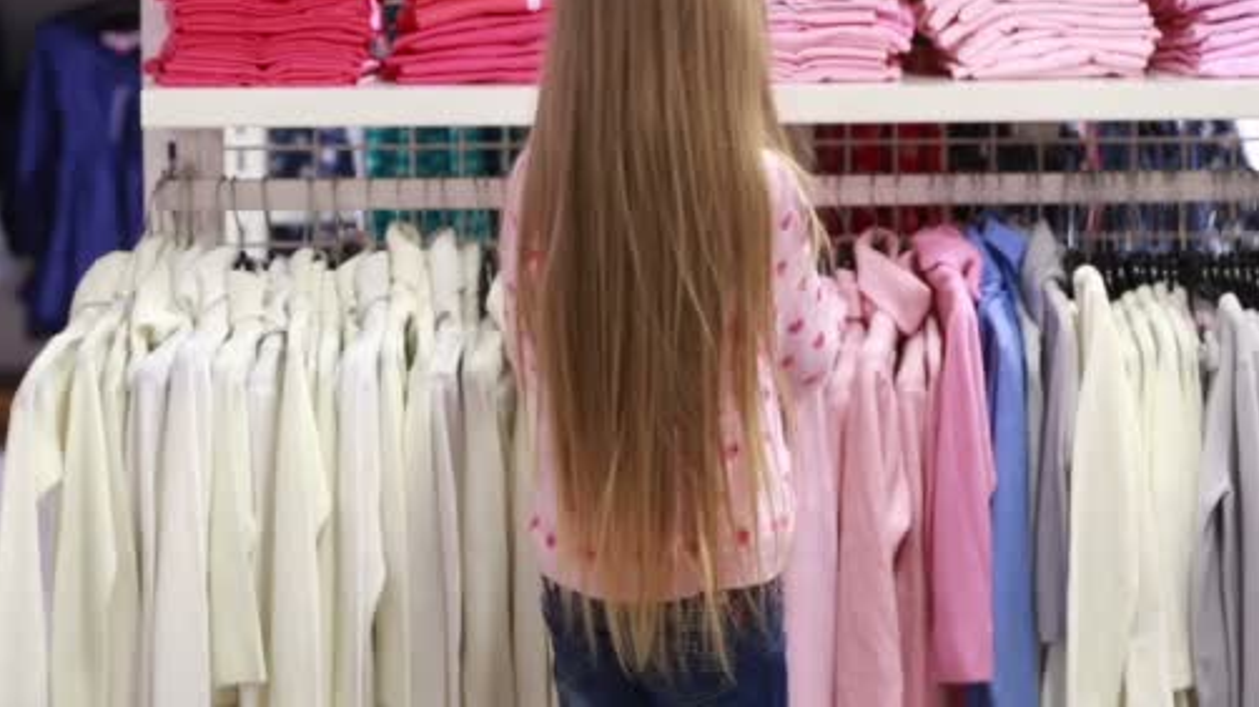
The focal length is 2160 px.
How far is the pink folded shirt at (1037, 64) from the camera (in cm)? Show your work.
Endpoints: (947, 66), (1148, 63)
Physical size ≈ 27.1 cm
Apparent size = √((1148 - 947)² + (66 - 63)²) = 201 px
Distance = focal length · physical size / apparent size = 2160 · 27.1 / 201 = 291.2 cm
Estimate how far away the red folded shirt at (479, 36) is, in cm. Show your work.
Endpoints: (397, 38), (546, 28)
Physical size ≈ 20.3 cm
Apparent size = √((546 - 397)² + (38 - 28)²) = 149 px
Distance = focal length · physical size / apparent size = 2160 · 20.3 / 149 = 294.3 cm
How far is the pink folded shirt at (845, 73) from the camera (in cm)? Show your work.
Endpoints: (771, 72), (902, 70)
Physical size ≈ 17.6 cm
Apparent size = √((902 - 771)² + (72 - 70)²) = 131 px
Distance = focal length · physical size / apparent size = 2160 · 17.6 / 131 = 290.2 cm
